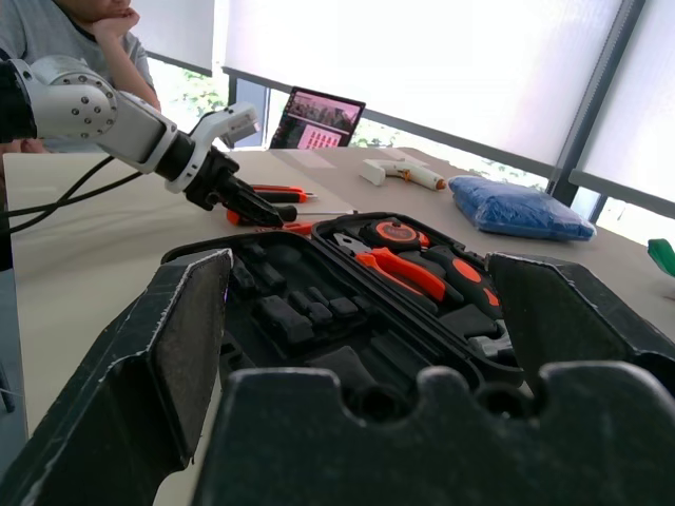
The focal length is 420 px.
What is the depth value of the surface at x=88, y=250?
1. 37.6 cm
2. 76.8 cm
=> 1
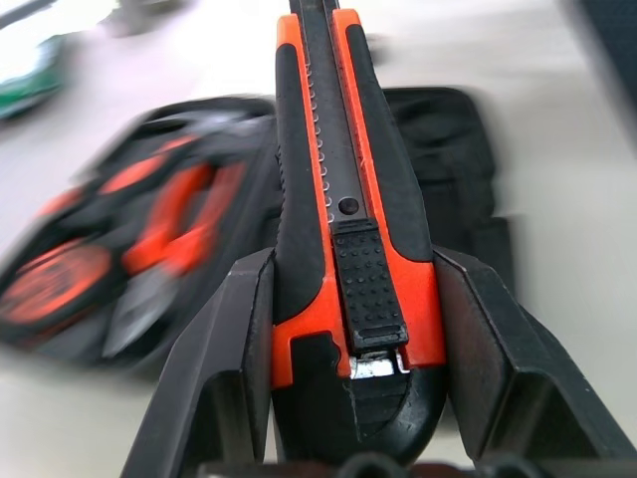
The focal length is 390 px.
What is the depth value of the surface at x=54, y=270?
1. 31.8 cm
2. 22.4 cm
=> 2
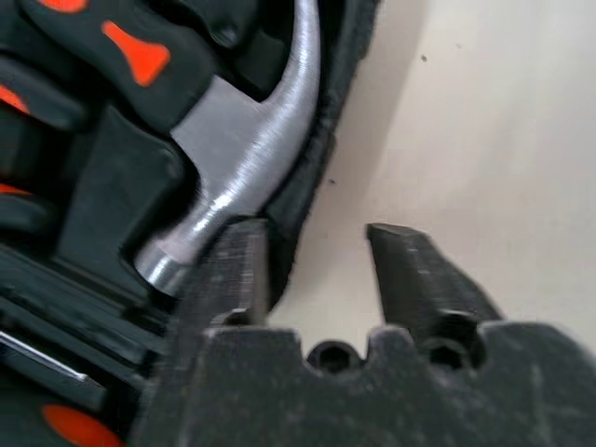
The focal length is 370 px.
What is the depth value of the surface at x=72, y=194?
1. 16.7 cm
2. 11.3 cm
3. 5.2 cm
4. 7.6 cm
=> 2
